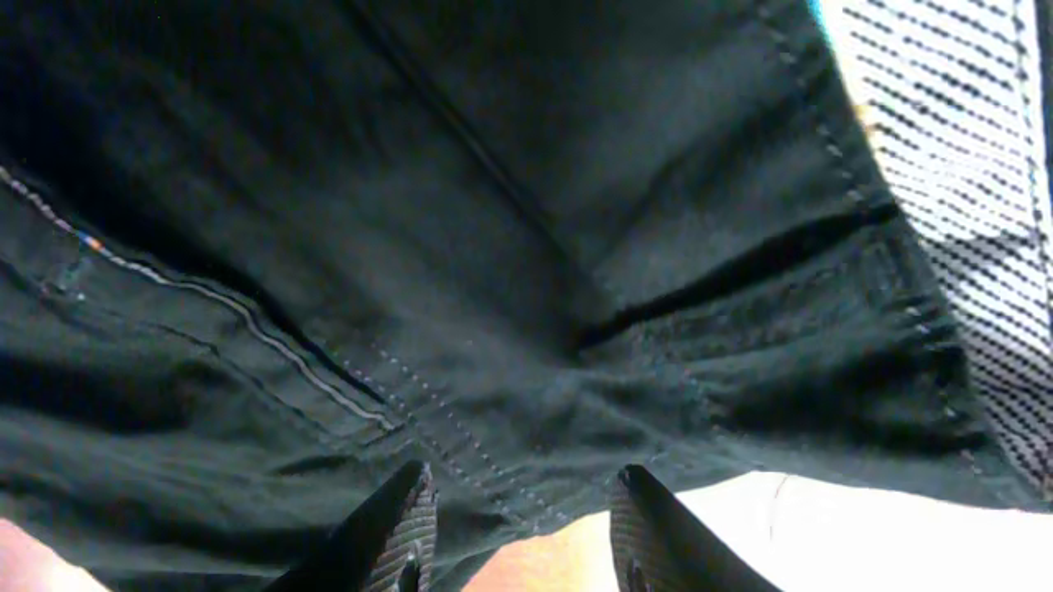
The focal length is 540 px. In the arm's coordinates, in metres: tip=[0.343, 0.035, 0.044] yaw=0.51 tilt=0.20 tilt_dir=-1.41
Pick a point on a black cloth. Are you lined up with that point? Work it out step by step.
Black cloth: pixel (491, 239)
Where the gripper would land: (537, 308)
Offset right in the picture ~ -0.011 m
Offset up in the picture ~ 0.019 m
Picture right, in the arm's axes = (cos(yaw), sin(yaw)) = (cos(0.51), sin(0.51)) = (0.873, 0.488)
Picture up, in the arm's axes = (-sin(yaw), cos(yaw)) = (-0.488, 0.873)
Move = offset right * picture right + offset up * picture up = -0.011 * (0.873, 0.488) + 0.019 * (-0.488, 0.873) = (-0.019, 0.011) m
Target = tip + move = (0.343, 0.035) + (-0.019, 0.011) = (0.324, 0.046) m
Length of the move = sqrt((-0.019)**2 + 0.011**2) = 0.022 m
Lined up (within 0.02 m)? 0.022 >= 0.02, so no
